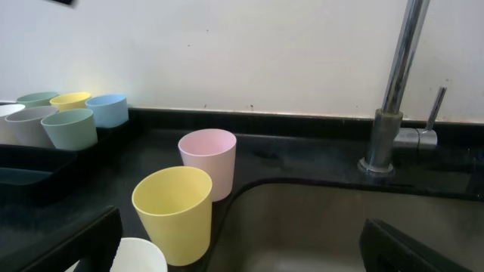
<question>How long is the yellow cup at (172, 199)? Give it in centimetres. Number only.</question>
<answer>10.2</answer>
<question>teleop here, will the yellow cup at (172, 199) fit between the pads at 3 cm open? Answer yes or no.</question>
<answer>No</answer>
<question>Is the pink cup at (207, 144) nearer to the camera than the yellow cup at (172, 199), or the other way round?</question>
<answer>yellow cup</answer>
